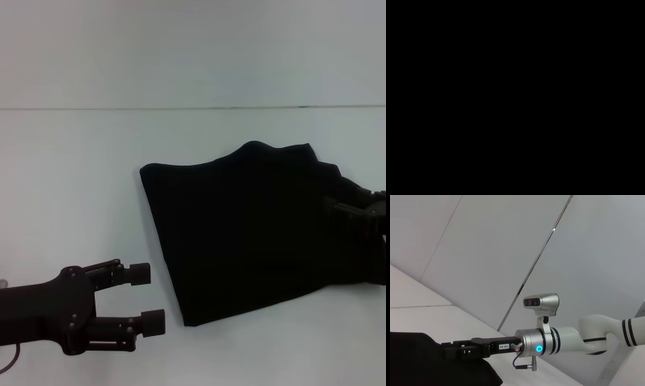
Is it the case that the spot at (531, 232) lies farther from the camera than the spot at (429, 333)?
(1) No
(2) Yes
(2) Yes
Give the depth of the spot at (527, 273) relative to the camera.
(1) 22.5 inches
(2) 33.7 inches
(2) 33.7 inches
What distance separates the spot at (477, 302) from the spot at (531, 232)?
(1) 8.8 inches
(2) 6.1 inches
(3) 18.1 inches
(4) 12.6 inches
(4) 12.6 inches
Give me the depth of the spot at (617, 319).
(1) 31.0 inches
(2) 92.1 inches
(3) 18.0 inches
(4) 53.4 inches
(1) 31.0 inches
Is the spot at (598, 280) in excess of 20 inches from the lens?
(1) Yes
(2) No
(1) Yes
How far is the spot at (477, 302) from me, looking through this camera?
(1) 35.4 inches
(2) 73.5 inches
(1) 35.4 inches
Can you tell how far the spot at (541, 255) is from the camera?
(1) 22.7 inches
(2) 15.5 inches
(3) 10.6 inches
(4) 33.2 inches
(4) 33.2 inches
